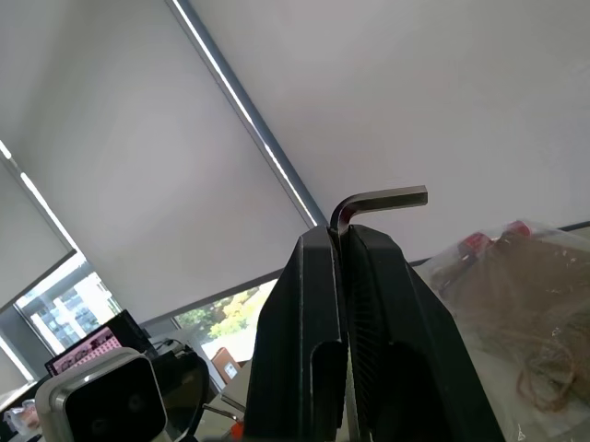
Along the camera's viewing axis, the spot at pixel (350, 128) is 79 cm out.
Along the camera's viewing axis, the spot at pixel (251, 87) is 87 cm out.
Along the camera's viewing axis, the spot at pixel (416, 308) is 7 cm out.
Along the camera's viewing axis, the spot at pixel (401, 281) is 7 cm out.
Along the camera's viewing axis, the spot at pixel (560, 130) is 58 cm out.
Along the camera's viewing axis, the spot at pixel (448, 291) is 48 cm out.
